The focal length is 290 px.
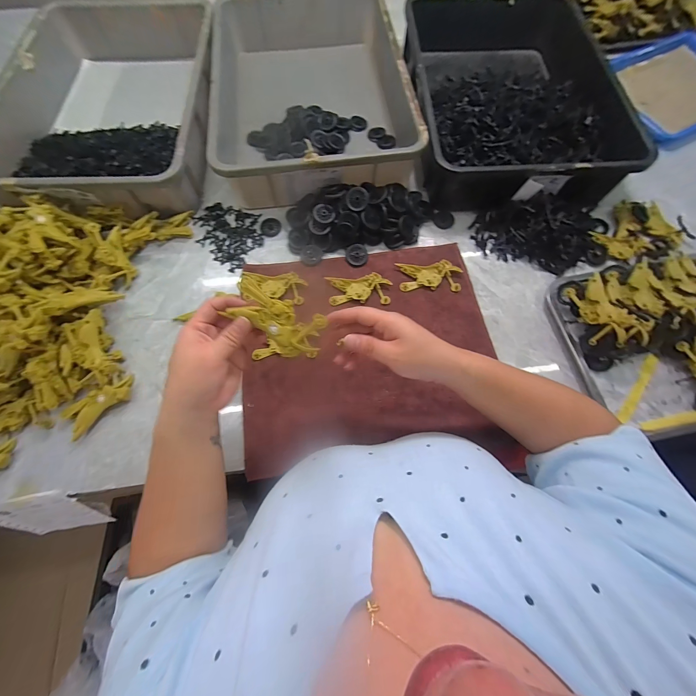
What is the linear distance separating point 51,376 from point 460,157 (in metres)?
0.77

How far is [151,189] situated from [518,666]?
669 millimetres

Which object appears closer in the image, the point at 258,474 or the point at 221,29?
the point at 258,474

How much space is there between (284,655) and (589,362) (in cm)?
51.6

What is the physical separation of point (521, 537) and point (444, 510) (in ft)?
0.17

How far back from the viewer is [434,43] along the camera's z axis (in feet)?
2.38

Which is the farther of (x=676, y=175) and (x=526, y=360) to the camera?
(x=676, y=175)

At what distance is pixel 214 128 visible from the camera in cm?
49.8

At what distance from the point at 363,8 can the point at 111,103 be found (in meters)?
0.62

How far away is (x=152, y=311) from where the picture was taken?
48.9 cm

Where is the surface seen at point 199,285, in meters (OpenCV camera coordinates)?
(-0.253, -0.106, 0.501)

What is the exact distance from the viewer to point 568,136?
1.855ft

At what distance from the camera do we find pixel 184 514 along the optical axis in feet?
0.99

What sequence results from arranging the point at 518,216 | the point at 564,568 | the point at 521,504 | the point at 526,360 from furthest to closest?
the point at 518,216
the point at 526,360
the point at 521,504
the point at 564,568

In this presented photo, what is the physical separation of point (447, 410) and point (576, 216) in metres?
0.42

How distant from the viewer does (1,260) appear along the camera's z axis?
40.8 centimetres

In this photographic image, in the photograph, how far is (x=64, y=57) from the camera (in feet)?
2.15

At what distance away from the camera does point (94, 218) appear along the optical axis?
512 mm

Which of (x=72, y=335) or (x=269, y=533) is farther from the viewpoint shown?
(x=72, y=335)

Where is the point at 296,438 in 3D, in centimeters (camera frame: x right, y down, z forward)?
(-7.3, 12.8, 41.5)

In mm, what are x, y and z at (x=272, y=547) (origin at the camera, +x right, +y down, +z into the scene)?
(-61, 161, 237)

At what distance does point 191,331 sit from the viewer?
0.29m

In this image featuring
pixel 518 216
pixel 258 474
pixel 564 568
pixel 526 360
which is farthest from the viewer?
pixel 518 216
